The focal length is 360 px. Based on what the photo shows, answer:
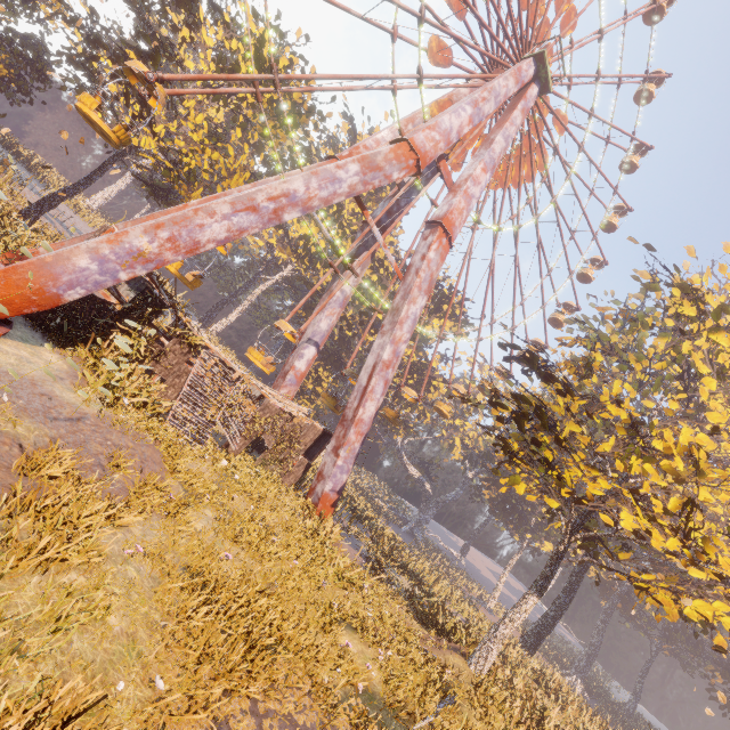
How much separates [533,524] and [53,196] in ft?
199

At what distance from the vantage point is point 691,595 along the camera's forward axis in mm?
14383

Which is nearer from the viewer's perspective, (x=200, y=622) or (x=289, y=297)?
(x=200, y=622)

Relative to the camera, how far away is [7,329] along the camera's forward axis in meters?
9.62

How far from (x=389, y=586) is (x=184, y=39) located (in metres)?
32.3

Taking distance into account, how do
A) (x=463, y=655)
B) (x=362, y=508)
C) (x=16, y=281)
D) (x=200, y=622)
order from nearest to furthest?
(x=200, y=622), (x=16, y=281), (x=463, y=655), (x=362, y=508)

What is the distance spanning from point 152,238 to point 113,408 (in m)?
5.05

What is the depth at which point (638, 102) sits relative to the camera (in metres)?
33.1

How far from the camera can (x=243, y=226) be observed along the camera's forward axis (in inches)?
488

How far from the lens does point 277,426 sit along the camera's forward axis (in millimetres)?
18297

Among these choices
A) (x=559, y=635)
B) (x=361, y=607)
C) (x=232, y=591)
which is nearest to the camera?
(x=232, y=591)

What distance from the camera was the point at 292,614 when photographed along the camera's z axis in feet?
28.9

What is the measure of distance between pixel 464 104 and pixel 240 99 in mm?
14431

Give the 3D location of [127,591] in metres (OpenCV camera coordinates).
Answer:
(-3.59, 3.42, 5.51)

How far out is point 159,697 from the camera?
4766mm

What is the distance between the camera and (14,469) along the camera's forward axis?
18.6 feet

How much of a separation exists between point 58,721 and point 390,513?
60.2 metres

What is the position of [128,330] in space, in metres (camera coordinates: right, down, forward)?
(-8.61, -1.27, 13.28)

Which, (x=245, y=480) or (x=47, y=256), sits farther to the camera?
(x=245, y=480)

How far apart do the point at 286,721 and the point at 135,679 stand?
3.21 metres

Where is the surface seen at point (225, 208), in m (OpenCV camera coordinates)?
(-4.55, -5.11, 11.89)

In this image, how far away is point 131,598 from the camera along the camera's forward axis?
5602 mm

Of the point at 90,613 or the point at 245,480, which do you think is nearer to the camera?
the point at 90,613
